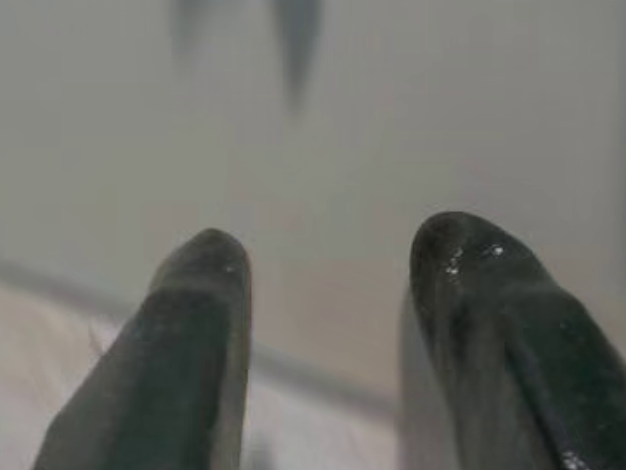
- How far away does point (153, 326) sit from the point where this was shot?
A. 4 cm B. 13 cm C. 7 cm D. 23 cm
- C.
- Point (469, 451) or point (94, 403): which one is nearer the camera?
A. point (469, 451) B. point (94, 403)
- B.
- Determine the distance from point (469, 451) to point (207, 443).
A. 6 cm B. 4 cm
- B.
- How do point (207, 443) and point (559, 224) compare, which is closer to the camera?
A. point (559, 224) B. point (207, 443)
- B.
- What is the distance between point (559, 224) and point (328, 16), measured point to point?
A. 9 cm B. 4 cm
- B.
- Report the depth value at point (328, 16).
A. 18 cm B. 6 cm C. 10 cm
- C.
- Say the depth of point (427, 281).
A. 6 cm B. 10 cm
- B.
